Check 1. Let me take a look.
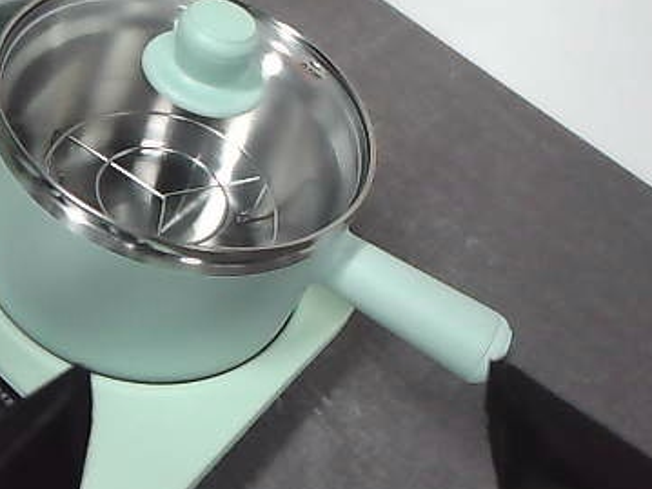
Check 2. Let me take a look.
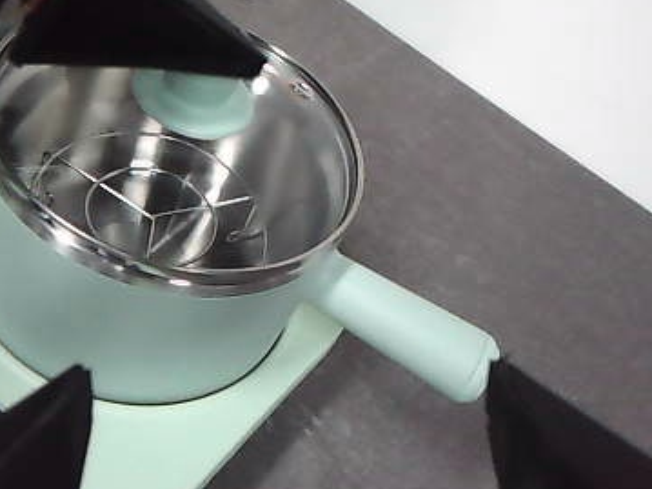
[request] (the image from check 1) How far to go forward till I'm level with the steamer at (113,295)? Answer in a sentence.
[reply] Counting only the direction the gripper points, the steamer at (113,295) is ahead of the jaw tips by 15.8 centimeters.
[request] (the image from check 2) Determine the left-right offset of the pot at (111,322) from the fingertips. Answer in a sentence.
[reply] I need to move sideways to line up with the pot at (111,322), and the move is 6.5 centimeters to the left.
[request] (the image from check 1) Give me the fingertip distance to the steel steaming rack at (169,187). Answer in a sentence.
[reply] The distance separating the steel steaming rack at (169,187) from the fingertips is 26.6 centimeters.
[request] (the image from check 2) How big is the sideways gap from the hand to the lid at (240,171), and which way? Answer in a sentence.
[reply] The left/right gap between the gripper fingers and the lid at (240,171) measures 2.3 centimeters to the left.
